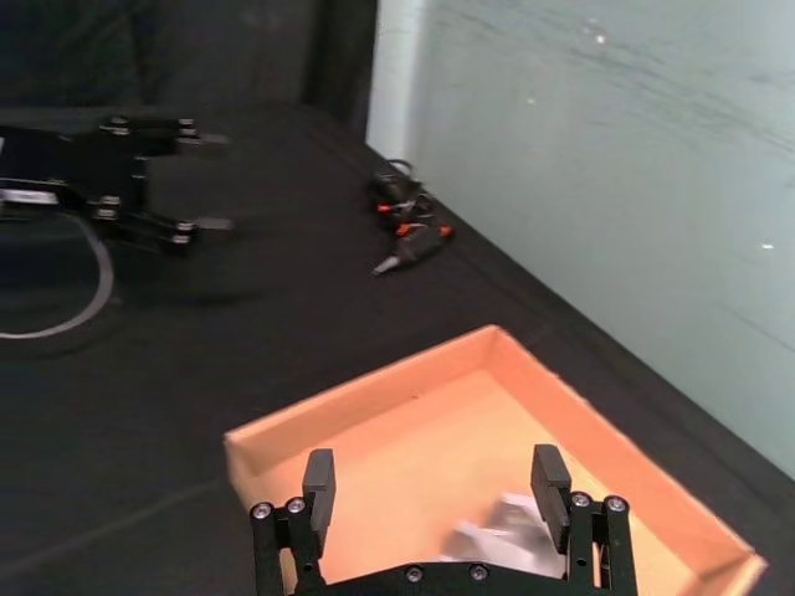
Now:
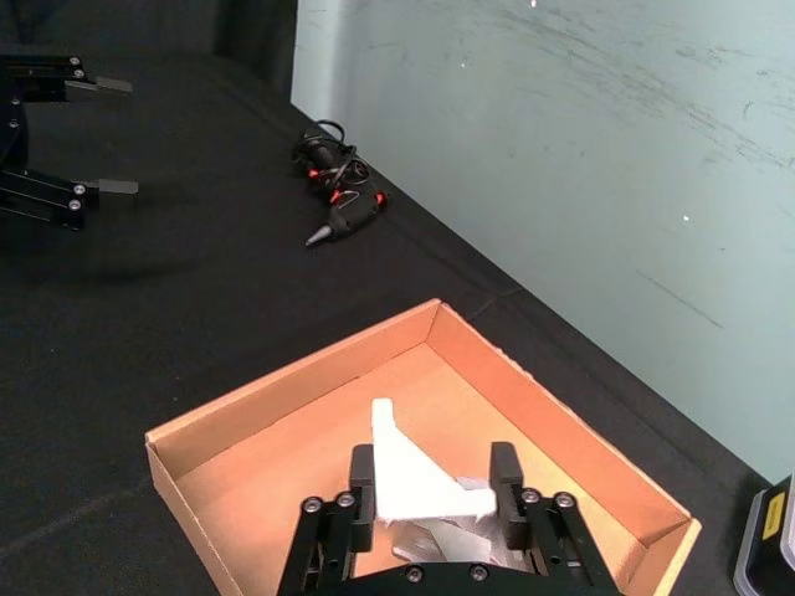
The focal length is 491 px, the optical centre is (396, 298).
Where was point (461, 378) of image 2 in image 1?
[517, 401]
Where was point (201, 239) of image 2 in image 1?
[282, 268]
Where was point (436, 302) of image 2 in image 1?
[492, 327]
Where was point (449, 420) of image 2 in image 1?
[502, 441]
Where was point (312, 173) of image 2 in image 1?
[381, 207]
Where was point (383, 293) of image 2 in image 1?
[444, 320]
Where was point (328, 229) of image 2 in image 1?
[396, 259]
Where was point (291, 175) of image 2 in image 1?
[363, 210]
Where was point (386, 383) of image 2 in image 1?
[444, 403]
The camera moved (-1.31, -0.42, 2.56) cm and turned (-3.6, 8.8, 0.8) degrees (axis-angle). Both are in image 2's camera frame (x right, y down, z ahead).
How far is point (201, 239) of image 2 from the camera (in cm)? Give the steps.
Match in image 1: (282, 268)
Lens distortion: small
Corrected for the turn = (282, 268) rotated by (3.6, -8.8, -0.8) degrees = (197, 237)
Disparity in x = 197 − 201 = -4 px, too small to triangulate
Depth ≈ 39.2 cm
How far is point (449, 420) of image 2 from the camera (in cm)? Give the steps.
Match in image 1: (502, 441)
Lens distortion: small
Corrected for the turn = (502, 441) rotated by (3.6, -8.8, -0.8) degrees = (426, 405)
Disparity in x = 426 − 449 = -23 px
Pixels from centre = 426 − 396 = 30 px
Depth = (focal length × move right − pixels from centre × move ahead) ÷ disparity = (491 × (-1.31) − 30 × 2.56) ÷ (-23) = (-643.21 − 76.8) ÷ (-23) = -720.01 ÷ (-23) = 31.3 cm
